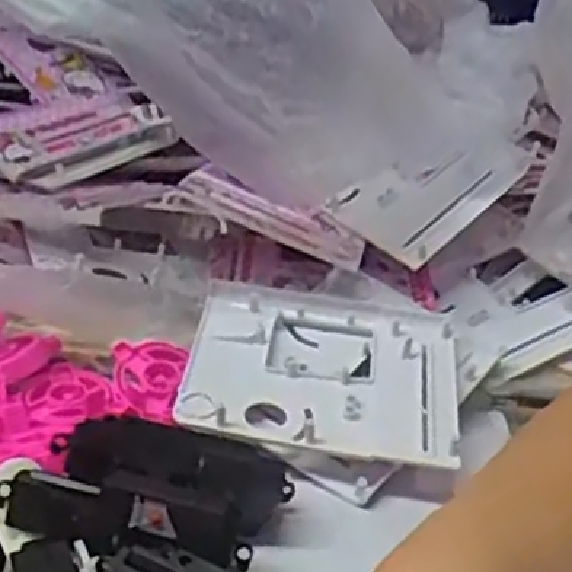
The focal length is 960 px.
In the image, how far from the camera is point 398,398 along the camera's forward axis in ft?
1.610

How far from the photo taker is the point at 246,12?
0.449 metres

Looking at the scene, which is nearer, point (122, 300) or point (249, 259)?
point (122, 300)

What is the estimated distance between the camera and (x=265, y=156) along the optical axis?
55.3 cm

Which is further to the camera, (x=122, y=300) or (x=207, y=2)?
(x=122, y=300)

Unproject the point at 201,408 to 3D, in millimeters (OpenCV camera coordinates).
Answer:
(-42, 61, 474)

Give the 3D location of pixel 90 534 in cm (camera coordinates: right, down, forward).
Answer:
(-8.0, 10.1, 38.6)

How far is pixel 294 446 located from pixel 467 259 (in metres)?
0.229

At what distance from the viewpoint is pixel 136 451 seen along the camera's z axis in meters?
0.412

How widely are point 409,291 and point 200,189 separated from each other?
14.2cm

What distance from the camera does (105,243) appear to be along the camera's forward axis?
637mm

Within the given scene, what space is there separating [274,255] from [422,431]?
196 millimetres

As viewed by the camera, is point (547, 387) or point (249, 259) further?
point (249, 259)

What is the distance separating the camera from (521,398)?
539mm

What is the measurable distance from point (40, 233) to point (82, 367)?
0.402ft

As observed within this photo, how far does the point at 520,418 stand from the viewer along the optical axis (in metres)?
0.548

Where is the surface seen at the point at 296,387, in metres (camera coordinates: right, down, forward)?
(0.005, 0.053, 0.497)

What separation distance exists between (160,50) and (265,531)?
0.765 feet

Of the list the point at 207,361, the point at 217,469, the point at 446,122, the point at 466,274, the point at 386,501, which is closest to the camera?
the point at 217,469

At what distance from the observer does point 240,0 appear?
44.7cm

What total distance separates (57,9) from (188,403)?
0.623 ft

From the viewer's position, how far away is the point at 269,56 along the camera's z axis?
0.459 m

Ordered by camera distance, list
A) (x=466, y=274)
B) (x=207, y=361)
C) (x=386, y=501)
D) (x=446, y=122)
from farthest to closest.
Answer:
(x=466, y=274)
(x=446, y=122)
(x=207, y=361)
(x=386, y=501)
